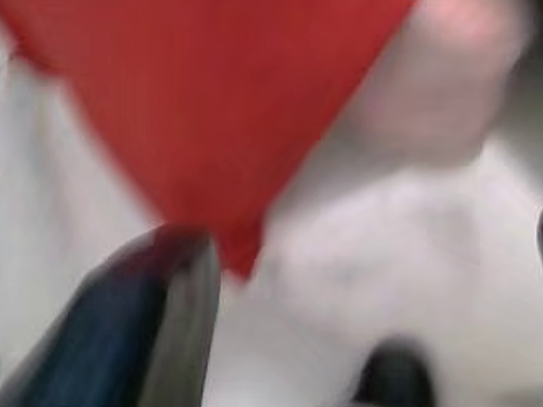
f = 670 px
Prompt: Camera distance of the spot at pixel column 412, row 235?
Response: Its depth is about 63.1 cm.

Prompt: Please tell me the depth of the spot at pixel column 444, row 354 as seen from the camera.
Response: Roughly 61.9 cm from the viewpoint.

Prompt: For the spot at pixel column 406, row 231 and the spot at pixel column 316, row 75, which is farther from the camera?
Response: The farther one is the spot at pixel column 406, row 231.

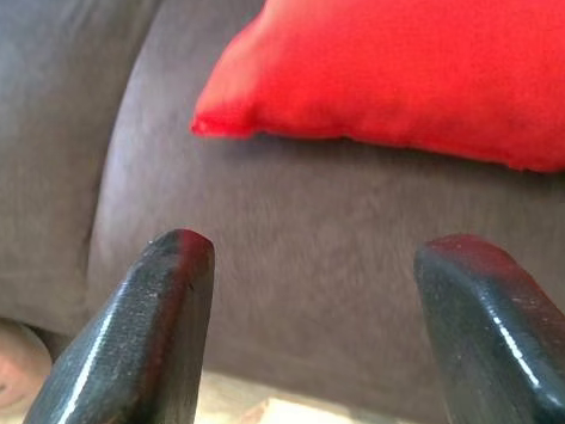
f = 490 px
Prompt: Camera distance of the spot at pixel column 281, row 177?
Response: Its depth is about 32.7 cm.

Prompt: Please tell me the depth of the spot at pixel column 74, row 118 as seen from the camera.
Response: Roughly 40.0 cm from the viewpoint.

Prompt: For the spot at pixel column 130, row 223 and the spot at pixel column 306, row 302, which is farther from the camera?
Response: The farther one is the spot at pixel column 130, row 223.

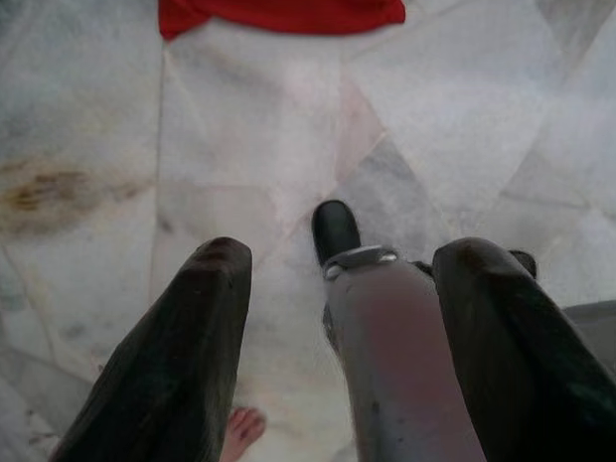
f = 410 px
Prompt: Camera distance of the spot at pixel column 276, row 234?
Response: Its depth is about 62.2 cm.

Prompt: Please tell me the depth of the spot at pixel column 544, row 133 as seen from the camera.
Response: Roughly 60.8 cm from the viewpoint.

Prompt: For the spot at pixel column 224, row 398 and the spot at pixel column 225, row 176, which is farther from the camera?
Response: The farther one is the spot at pixel column 225, row 176.

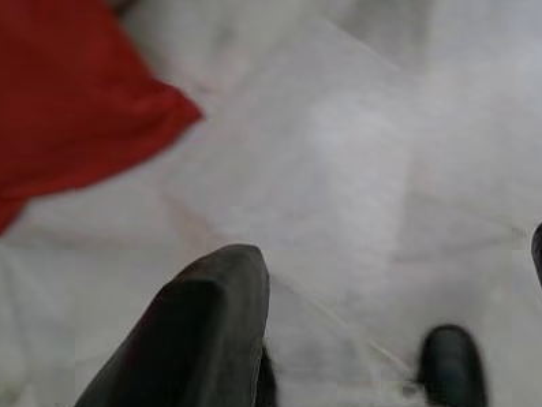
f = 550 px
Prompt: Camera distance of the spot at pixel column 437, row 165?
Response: Its depth is about 62.4 cm.

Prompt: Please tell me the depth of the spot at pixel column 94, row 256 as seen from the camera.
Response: Roughly 80.3 cm from the viewpoint.

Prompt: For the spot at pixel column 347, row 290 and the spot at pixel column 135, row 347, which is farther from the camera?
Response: The farther one is the spot at pixel column 347, row 290.

